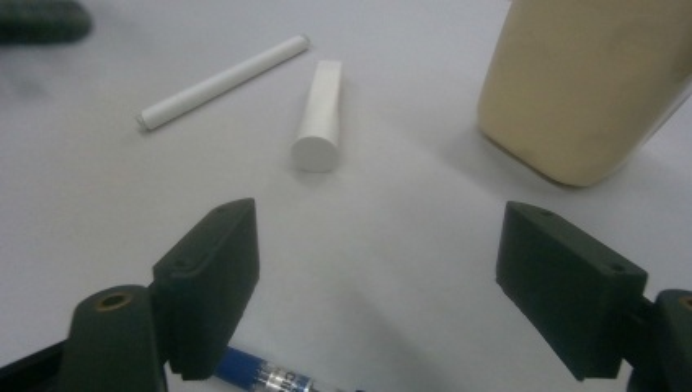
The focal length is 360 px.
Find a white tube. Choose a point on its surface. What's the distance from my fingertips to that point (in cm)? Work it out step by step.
Where the fingertips would meet: pixel (373, 216), depth ≈ 11.2 cm
White tube: pixel (157, 115), depth ≈ 23.5 cm
Ahead = object depth − fingertip depth = 23.5 − 11.2 = 12.3 cm
Right of the fingertips ≈ -13.4 cm
Down from the fingertips ≈ -6.0 cm
Distance = √(ahead² + right² + down²) = √(12.3² + (-13.4)² + (-6.0)²) = 19.2 cm
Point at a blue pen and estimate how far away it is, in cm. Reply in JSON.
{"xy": [243, 369], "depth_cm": 13.1}
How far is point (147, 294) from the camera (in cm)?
6.4
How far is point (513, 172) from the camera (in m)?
0.209
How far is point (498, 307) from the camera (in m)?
0.157
